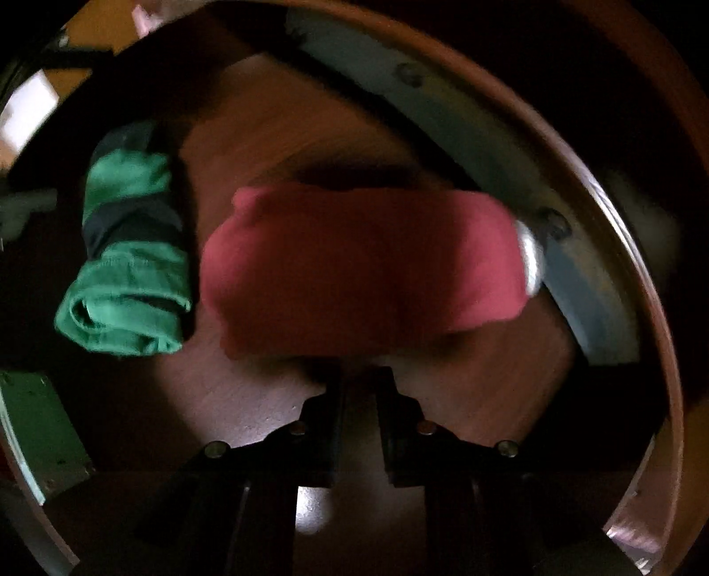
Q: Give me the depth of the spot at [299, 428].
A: 9 centimeters
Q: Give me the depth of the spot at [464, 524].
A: 5 centimeters
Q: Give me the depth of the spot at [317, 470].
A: 7 centimeters
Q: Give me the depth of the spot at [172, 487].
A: 5 centimeters
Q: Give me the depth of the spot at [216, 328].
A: 13 centimeters
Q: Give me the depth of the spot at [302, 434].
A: 8 centimeters
